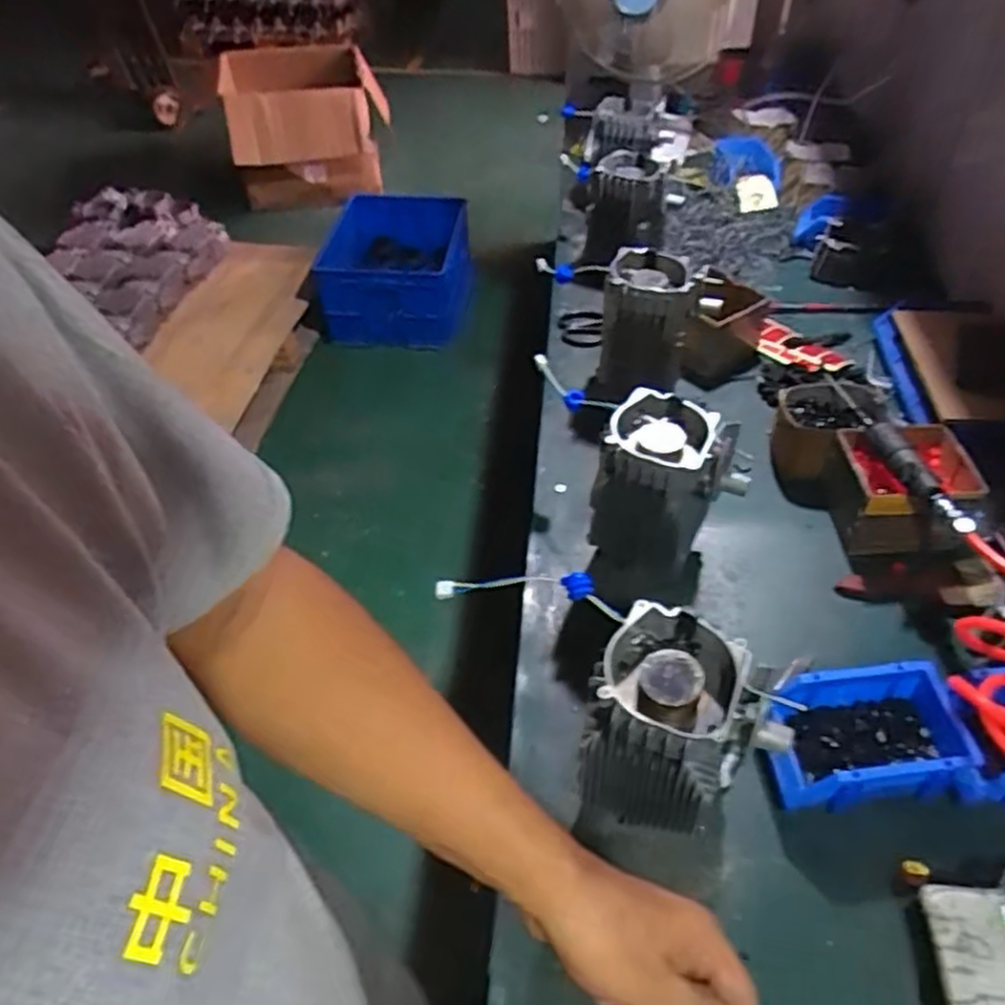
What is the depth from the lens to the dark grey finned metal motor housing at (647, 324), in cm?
113.7
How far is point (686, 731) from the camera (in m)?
0.627
